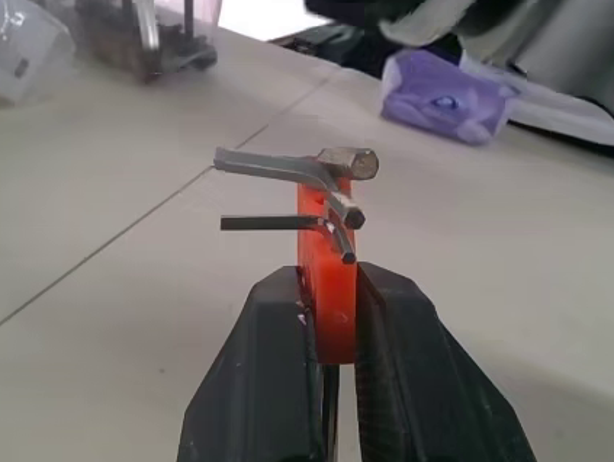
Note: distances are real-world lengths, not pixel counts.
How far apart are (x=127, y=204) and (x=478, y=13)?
25.7 centimetres

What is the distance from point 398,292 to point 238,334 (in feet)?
0.077

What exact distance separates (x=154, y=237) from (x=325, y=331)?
29.4 cm

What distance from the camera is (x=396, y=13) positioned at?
20.0 cm

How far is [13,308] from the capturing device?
28.6 centimetres

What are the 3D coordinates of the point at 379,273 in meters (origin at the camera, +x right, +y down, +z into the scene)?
(0.011, 0.007, 0.089)

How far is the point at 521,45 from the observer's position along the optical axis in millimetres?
224

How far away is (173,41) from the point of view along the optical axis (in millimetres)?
560

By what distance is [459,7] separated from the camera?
201mm

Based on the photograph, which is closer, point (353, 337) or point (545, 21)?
point (353, 337)

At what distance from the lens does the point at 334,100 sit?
637mm

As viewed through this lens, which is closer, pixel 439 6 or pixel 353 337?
pixel 353 337

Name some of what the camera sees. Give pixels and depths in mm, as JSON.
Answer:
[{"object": "hex key holder", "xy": [325, 266], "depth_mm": 84}]

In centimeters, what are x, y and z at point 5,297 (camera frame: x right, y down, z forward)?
(-15.8, 3.5, 29.0)

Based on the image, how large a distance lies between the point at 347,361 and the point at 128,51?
514mm

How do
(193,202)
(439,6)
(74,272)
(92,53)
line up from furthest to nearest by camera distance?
1. (92,53)
2. (193,202)
3. (74,272)
4. (439,6)

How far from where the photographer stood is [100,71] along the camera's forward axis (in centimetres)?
55.0

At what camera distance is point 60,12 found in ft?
1.769
